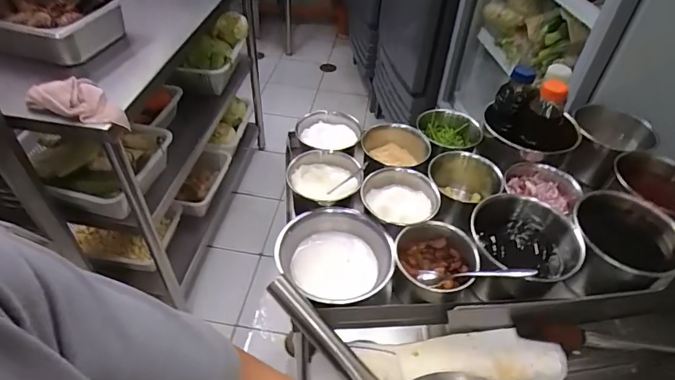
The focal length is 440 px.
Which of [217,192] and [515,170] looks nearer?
[515,170]

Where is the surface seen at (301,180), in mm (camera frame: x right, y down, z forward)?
(-59, -16, 729)

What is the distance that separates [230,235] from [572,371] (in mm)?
1281

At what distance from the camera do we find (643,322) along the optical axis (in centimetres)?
64.4

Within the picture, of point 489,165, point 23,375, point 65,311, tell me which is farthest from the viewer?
point 489,165

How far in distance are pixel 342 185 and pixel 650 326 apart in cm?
50.3

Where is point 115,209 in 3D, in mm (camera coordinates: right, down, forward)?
(-535, 47, 1051)

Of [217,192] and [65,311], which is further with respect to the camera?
[217,192]

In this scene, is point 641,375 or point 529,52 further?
point 529,52

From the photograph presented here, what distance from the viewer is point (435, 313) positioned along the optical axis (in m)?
0.62

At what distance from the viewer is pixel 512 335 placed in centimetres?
61.0

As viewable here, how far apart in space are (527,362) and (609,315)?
16.1 cm

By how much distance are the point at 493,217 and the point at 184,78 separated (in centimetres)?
105.2

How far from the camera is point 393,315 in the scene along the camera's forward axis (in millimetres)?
622

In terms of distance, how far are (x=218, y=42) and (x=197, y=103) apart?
292 millimetres

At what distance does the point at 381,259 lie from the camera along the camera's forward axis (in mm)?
670

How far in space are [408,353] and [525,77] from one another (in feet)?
1.58

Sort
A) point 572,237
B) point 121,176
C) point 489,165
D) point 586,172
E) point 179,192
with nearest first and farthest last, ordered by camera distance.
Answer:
point 572,237 < point 489,165 < point 586,172 < point 121,176 < point 179,192

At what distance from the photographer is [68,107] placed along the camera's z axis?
2.785ft

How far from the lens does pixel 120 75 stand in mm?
1001

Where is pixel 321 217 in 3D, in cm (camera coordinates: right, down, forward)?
(-2.6, 4.3, 68.9)

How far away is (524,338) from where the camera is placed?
1.993 ft

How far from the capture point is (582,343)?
600 mm
